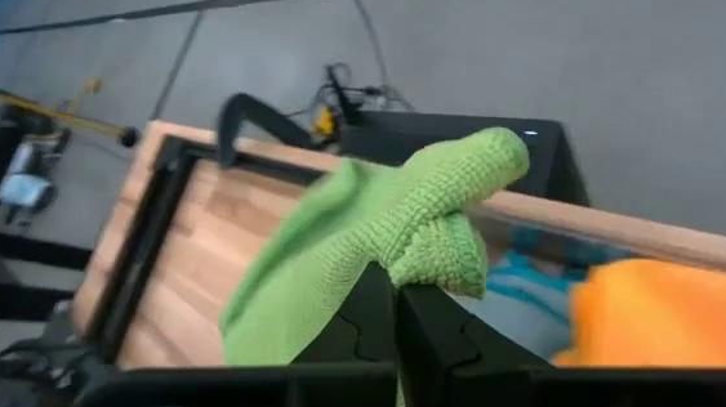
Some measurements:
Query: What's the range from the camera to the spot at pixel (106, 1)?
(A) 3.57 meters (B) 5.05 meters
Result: (A) 3.57 meters
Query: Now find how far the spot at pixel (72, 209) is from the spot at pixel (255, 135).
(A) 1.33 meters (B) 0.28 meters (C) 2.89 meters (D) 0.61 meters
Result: (C) 2.89 meters
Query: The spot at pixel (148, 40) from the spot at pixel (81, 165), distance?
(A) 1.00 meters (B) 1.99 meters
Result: (A) 1.00 meters
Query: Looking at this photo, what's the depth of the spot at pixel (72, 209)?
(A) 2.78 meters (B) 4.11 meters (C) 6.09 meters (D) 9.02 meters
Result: (A) 2.78 meters
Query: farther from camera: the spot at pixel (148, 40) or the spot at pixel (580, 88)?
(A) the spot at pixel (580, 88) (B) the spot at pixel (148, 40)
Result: (B) the spot at pixel (148, 40)
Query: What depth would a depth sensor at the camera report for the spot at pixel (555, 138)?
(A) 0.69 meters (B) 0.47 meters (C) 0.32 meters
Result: (A) 0.69 meters
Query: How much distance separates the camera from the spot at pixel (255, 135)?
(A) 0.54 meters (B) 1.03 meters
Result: (A) 0.54 meters
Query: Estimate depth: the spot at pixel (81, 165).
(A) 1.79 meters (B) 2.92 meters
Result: (B) 2.92 meters
